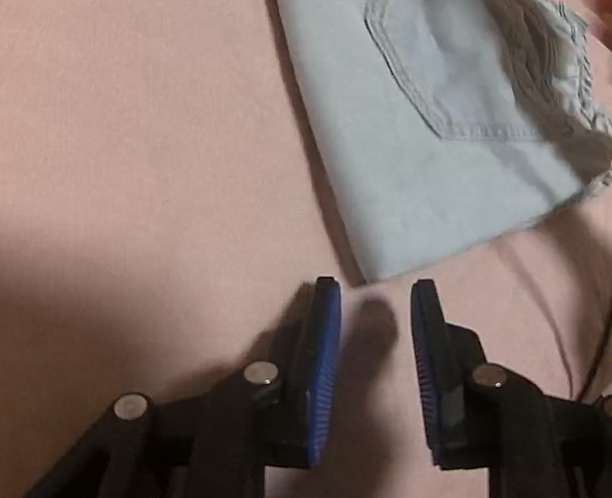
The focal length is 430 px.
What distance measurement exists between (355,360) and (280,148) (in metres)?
0.083

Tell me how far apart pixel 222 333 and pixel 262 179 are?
5.7 cm

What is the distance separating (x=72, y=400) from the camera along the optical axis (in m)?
0.104

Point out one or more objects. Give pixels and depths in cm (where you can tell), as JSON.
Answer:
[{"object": "pants", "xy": [435, 91]}, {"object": "stitched back pocket", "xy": [435, 54]}, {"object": "pink bed", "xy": [62, 5], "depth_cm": 12.4}]

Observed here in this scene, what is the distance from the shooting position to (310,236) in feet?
0.513

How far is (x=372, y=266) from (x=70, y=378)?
106mm

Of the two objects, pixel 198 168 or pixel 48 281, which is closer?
pixel 48 281

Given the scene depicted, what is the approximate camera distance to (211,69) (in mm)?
154

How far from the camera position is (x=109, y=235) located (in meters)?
0.122

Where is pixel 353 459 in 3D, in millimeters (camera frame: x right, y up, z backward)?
(14, -76, -140)

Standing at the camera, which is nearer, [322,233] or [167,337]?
[167,337]

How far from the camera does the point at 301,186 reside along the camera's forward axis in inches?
6.31

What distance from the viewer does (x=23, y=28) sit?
0.114 m

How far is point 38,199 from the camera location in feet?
0.366

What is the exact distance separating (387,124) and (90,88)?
112 mm

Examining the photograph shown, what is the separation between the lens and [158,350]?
0.120 metres

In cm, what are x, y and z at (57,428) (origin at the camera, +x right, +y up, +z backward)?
(-7.1, -5.2, -9.8)
